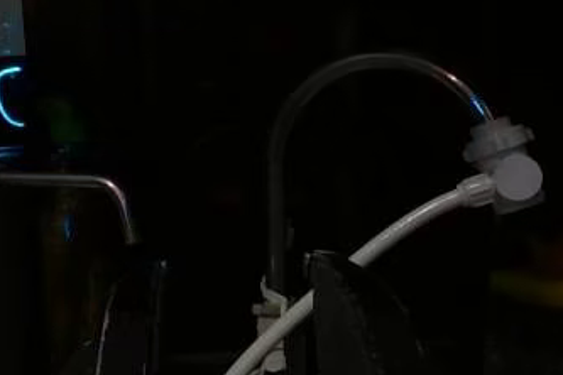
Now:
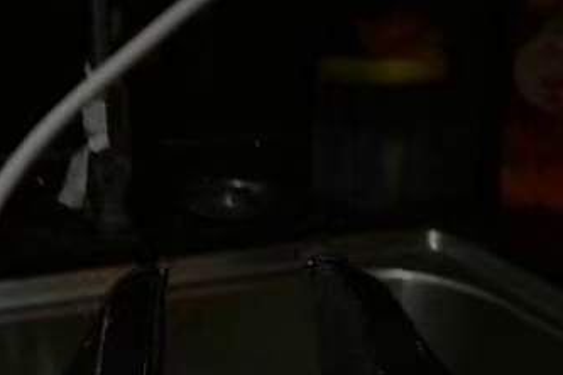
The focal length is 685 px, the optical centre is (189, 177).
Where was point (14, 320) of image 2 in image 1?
out of view
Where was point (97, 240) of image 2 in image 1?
out of view
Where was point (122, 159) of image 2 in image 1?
out of view
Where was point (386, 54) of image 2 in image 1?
out of view
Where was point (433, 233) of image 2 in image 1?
out of view
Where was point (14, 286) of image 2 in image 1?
out of view
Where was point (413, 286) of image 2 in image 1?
out of view
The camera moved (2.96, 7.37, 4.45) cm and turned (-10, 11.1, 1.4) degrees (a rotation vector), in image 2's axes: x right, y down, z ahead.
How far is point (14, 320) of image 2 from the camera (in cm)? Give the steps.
In image 1: out of view, so can't triangulate
Depth ≈ 47.2 cm
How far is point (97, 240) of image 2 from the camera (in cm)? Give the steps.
In image 1: out of view, so can't triangulate
Depth ≈ 53.1 cm
